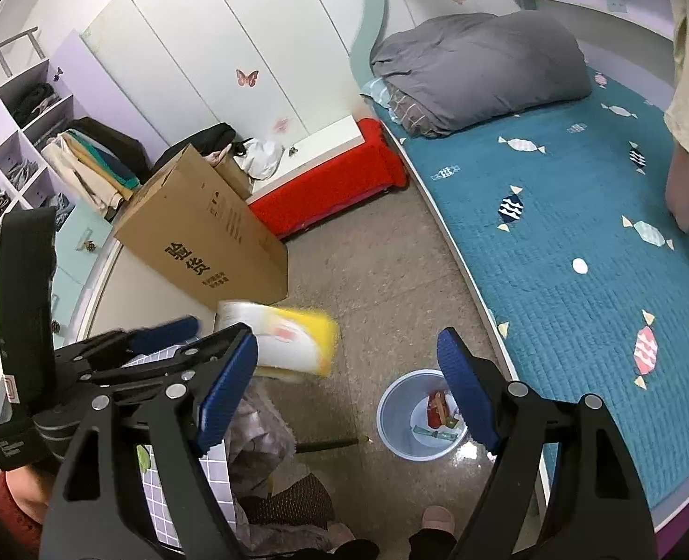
Input: is the point at (193,246) nearer to camera compared to the point at (279,269)
Output: Yep.
Input: How far is the point at (179,234) from where the picture was taken? Report lengths in centimetres. No need to be exact. Tell me briefly.
Output: In this image, the depth of the point at (179,234) is roughly 103 cm.
Input: From the point at (193,246), how far is the point at (202,78)? Report lengths in centimetres. No need to be exact. Tell me briefly.
Output: The Euclidean distance from the point at (193,246) to the point at (202,78) measures 91 cm.
Input: I want to know how far the point at (324,57) is from the point at (179,234). Report lengths in centimetres. No need to be exact. Tell me briefly.
Output: The straight-line distance between the point at (324,57) and the point at (179,234) is 111 cm.
